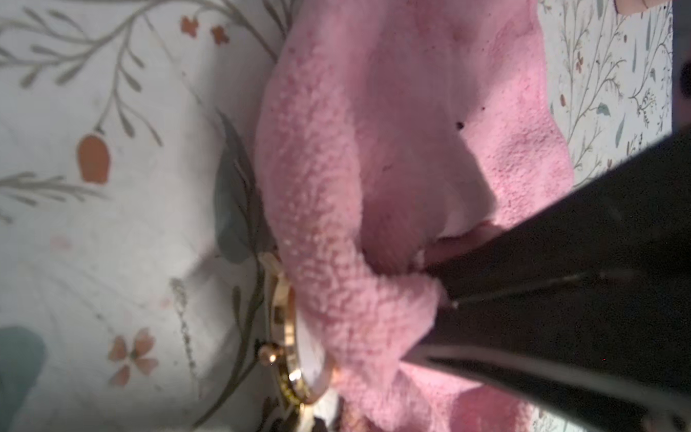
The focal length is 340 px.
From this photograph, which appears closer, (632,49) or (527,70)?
(527,70)

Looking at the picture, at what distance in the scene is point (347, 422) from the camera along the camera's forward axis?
4.05 inches

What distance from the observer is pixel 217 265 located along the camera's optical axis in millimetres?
77

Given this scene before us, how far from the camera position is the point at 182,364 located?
0.072m

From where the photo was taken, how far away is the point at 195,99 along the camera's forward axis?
0.073 m

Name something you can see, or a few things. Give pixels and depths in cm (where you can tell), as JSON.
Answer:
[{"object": "gold-rimmed watch", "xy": [291, 358], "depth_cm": 8.3}, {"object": "pink cloth", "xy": [390, 119]}]

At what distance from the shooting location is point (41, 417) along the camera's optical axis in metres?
0.053

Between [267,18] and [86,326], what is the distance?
7.6cm

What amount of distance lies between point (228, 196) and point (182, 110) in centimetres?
2.0

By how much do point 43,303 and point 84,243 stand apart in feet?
0.039

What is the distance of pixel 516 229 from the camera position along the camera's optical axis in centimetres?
8.7

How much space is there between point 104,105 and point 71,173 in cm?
1.3

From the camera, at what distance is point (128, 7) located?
0.063 metres

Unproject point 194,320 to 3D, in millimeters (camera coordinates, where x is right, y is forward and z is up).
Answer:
(-35, 74, -23)

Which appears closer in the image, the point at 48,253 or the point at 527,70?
the point at 48,253

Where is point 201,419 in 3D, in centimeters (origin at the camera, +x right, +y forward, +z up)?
(-3.5, 7.6, -4.6)

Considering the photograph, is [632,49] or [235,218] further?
[632,49]

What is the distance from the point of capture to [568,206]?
8.2 cm
